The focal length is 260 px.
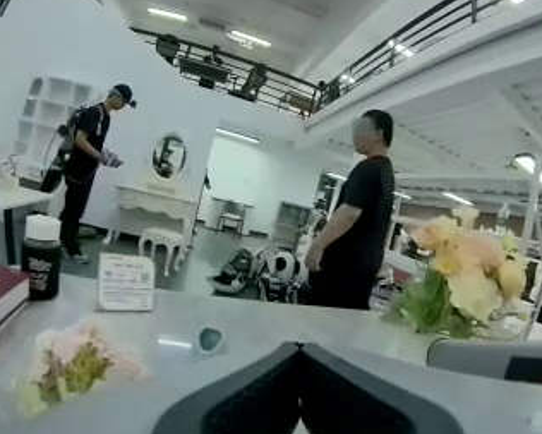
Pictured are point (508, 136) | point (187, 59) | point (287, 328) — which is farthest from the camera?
point (187, 59)

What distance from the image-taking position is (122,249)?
2892 mm

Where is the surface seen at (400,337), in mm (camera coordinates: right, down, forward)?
(373, 356, 662)

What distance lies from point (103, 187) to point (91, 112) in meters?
1.275

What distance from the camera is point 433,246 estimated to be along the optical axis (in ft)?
0.865

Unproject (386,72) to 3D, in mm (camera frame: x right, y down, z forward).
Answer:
(1309, -1679, 2572)

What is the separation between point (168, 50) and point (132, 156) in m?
2.970

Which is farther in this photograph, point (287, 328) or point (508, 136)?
point (508, 136)

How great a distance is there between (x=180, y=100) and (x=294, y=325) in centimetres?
354.0

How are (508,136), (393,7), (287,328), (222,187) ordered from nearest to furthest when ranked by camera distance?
(287,328) → (508,136) → (393,7) → (222,187)

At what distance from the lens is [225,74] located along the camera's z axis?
16.133ft

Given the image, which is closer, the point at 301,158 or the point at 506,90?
the point at 506,90

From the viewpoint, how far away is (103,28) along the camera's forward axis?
9.106 ft

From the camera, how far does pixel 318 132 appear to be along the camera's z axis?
456.2 centimetres

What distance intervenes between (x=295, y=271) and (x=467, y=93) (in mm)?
2657

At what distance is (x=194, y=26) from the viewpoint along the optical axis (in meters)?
6.635

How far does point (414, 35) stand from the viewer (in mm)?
2541

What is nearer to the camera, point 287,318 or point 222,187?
point 287,318

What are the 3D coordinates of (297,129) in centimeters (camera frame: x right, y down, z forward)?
(54.6, -186.6, 530.4)

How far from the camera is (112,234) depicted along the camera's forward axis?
306.6 centimetres

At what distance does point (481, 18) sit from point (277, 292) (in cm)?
351.7

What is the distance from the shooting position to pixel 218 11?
20.261 ft

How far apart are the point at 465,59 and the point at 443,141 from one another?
7.342ft
